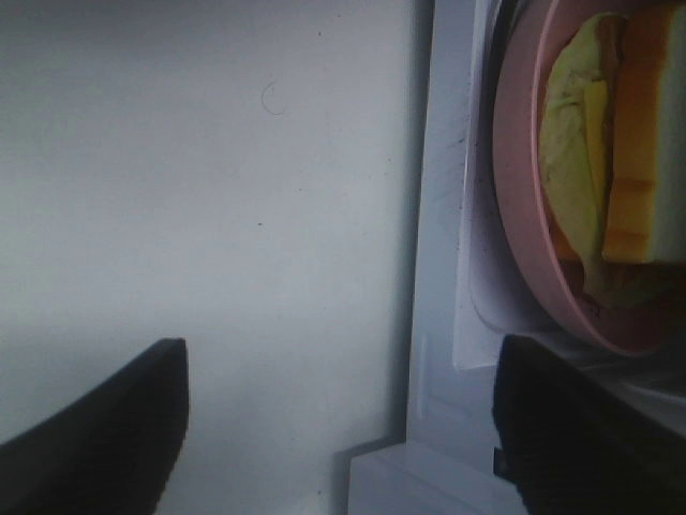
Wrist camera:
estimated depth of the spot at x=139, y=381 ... 9cm
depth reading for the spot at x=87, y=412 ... 8cm
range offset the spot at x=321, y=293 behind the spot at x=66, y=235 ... 7cm
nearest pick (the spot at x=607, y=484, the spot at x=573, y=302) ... The spot at x=607, y=484
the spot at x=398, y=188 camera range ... 29cm
